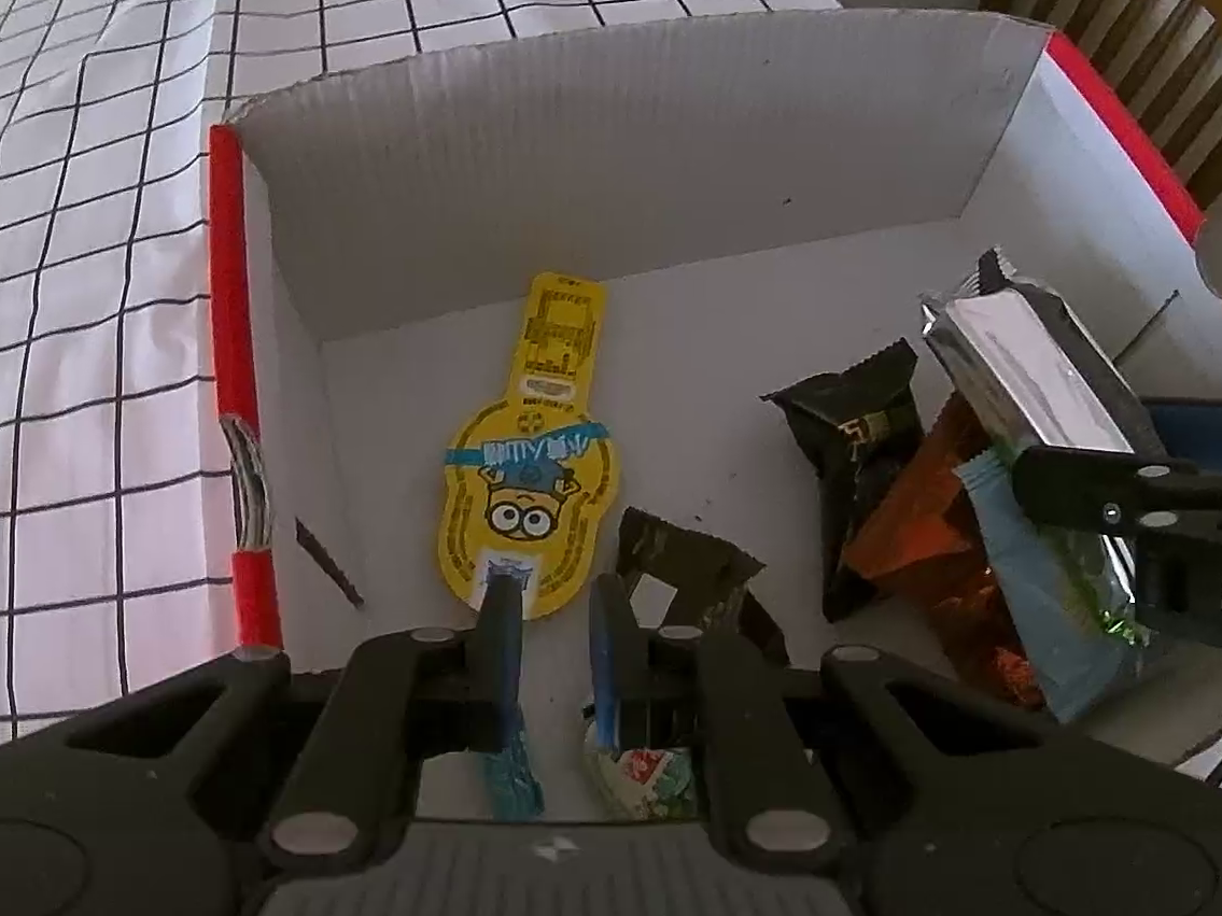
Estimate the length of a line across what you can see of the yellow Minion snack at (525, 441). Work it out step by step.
True size: about 4.8 cm
Edge pixels: (463, 428), (614, 461)
Apparent size = sqrt((614 - 463)^2 + (461 - 428)^2) = 155 px
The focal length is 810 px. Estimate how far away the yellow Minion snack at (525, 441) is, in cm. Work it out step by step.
Depth = focal length * true size / apparent size = 810 * 4.8 / 155 = 25.1 cm
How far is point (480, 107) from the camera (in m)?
0.21
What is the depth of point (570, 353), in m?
0.26
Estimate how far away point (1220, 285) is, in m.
0.18
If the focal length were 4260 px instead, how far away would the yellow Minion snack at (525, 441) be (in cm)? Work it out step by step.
Depth = focal length * true size / apparent size = 4260 * 4.8 / 155 = 131.9 cm
